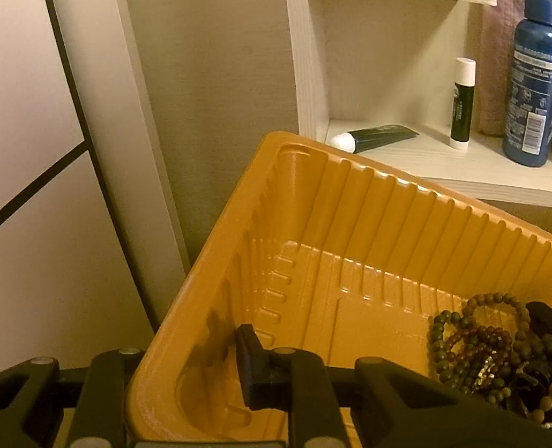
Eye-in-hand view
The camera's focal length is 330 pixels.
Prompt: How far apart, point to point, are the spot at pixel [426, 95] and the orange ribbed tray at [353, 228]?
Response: 15.9 cm

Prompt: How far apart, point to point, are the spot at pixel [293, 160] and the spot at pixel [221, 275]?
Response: 11.2 cm

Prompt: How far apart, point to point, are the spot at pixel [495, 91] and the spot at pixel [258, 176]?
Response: 23.6 cm

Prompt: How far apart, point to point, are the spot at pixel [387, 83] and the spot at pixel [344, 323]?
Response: 20.8 cm

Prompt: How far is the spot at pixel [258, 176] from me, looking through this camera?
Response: 19.3 cm

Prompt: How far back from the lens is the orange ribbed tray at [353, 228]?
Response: 22.5 cm

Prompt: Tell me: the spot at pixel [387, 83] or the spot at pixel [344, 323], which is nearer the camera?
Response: the spot at pixel [344, 323]

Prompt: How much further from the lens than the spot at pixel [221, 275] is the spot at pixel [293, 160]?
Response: 8.8 cm

